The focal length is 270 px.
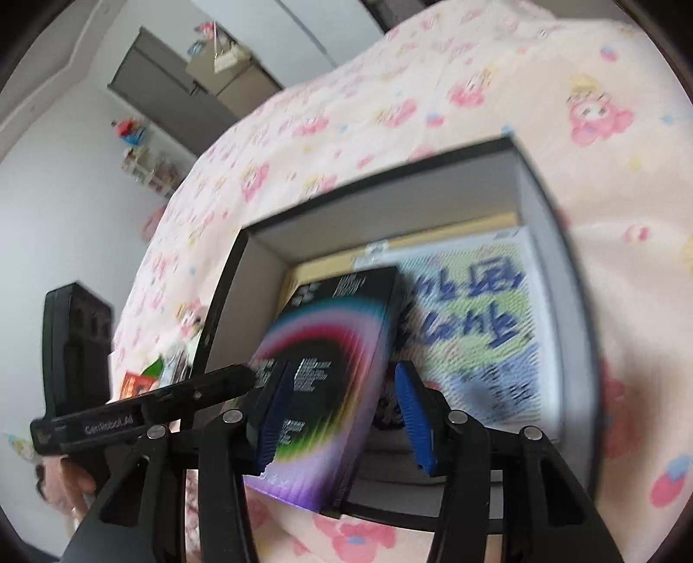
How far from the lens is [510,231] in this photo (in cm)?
18.8

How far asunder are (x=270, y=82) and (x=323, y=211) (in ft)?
6.11

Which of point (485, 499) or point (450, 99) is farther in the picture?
point (450, 99)

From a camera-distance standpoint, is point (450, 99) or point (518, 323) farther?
point (450, 99)

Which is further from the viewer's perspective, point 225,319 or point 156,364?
point 156,364

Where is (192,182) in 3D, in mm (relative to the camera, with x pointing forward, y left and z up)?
(969, 671, 500)

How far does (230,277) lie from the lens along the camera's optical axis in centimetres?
27.7

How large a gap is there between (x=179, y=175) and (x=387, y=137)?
2.59m

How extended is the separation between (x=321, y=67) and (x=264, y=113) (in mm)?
921

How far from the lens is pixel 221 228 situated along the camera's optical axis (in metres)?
0.52

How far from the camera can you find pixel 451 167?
182 mm

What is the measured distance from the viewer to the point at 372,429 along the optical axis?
175 millimetres

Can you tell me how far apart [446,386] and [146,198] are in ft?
9.12

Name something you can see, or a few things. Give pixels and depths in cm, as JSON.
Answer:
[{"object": "box", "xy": [329, 346], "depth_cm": 17.9}, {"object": "container", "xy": [390, 203], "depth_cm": 22.8}]

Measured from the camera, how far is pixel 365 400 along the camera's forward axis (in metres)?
0.15

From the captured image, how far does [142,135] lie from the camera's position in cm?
174.4

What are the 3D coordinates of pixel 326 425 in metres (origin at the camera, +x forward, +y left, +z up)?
(0.137, 0.010, -0.073)

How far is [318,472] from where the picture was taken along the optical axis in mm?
119
